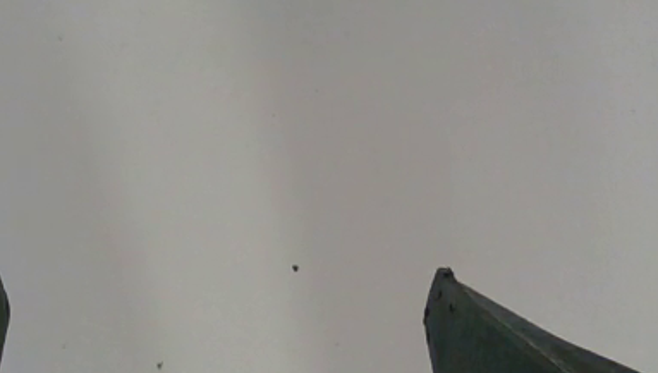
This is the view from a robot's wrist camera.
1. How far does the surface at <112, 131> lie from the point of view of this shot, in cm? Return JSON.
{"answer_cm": 27.2}
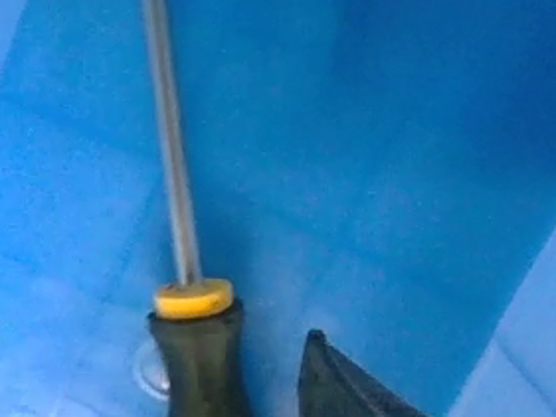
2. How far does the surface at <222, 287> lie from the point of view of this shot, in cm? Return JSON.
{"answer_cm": 18.9}
